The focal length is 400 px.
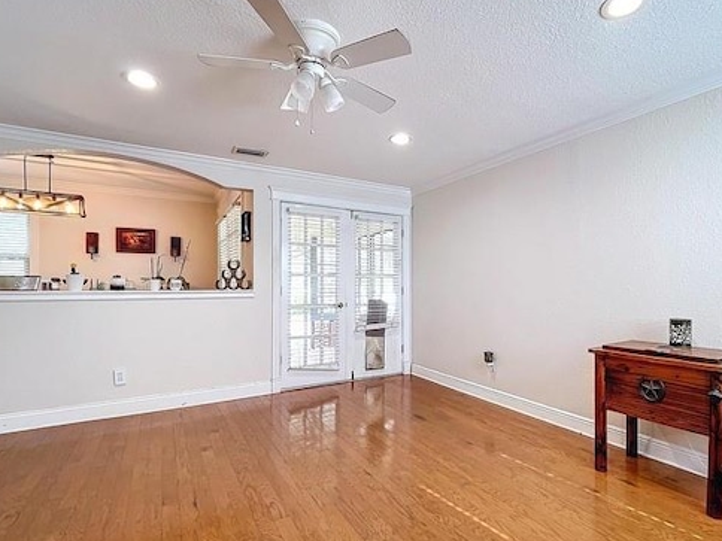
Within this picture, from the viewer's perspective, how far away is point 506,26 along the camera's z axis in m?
1.84

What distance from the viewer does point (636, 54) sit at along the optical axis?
1.99m

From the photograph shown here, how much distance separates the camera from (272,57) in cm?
224

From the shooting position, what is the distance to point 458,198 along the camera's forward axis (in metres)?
4.27

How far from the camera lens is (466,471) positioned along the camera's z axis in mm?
2356

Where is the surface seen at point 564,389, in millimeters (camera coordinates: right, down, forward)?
(1619, 946, 2989)

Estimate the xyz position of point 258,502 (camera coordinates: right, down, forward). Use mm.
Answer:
(-520, 1221, 2130)

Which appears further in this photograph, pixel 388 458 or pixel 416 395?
pixel 416 395

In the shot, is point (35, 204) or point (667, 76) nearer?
point (667, 76)

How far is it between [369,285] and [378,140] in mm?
1941

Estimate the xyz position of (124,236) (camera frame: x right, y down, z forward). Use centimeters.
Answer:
(-331, -47, 614)

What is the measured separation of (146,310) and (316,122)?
2.31 meters

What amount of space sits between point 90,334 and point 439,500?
3.21m

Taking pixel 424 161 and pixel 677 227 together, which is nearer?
pixel 677 227

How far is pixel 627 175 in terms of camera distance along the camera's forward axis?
262cm

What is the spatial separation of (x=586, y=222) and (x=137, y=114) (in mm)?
3330

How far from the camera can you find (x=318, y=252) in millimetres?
4590

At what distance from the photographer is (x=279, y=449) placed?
9.22 ft

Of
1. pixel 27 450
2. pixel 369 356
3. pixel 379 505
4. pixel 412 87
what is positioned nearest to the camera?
pixel 379 505

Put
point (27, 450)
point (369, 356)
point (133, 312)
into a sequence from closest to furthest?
point (27, 450) → point (133, 312) → point (369, 356)

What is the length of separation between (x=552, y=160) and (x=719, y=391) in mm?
2063

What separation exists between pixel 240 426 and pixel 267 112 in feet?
7.88

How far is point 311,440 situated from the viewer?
2.95m
